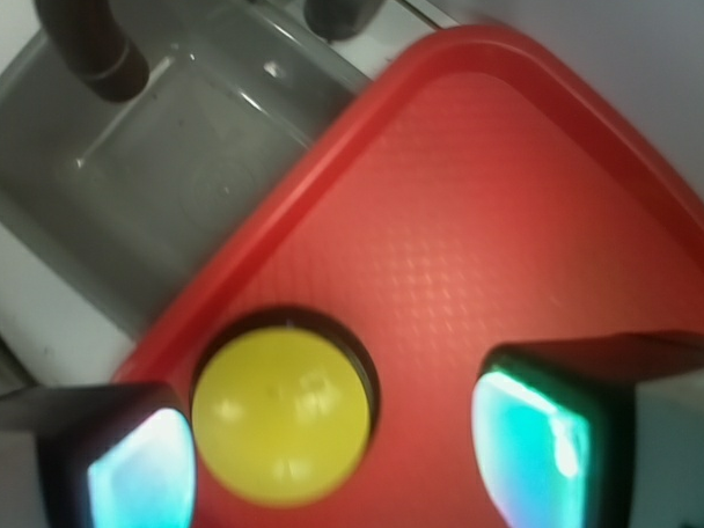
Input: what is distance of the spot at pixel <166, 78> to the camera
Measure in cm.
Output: The spot at pixel <166, 78> has a depth from the camera of 19 cm.
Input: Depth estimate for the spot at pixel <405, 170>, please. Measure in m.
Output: In this image, the depth of the spot at pixel <405, 170> is roughly 0.19 m.
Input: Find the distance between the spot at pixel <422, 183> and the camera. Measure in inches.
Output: The depth of the spot at pixel <422, 183> is 7 in.
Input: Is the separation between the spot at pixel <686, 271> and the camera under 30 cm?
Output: yes
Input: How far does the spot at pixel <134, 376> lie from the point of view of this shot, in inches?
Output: From the lens, the spot at pixel <134, 376> is about 6 in away.
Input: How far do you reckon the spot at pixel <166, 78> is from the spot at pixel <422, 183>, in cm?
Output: The segment joining the spot at pixel <166, 78> and the spot at pixel <422, 183> has a length of 15 cm.
